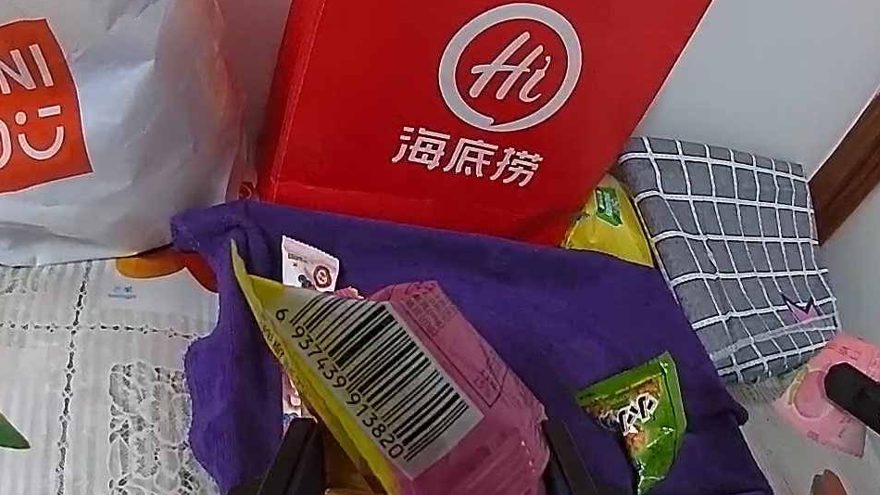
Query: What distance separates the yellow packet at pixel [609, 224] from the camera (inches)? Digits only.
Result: 17
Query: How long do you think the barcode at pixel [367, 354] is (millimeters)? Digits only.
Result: 37
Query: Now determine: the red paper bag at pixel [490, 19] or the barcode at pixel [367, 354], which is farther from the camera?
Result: red paper bag
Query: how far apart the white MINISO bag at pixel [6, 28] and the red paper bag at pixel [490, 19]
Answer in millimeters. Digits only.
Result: 231
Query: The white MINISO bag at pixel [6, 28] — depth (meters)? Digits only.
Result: 0.17
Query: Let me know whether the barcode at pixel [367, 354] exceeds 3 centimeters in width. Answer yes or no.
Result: no
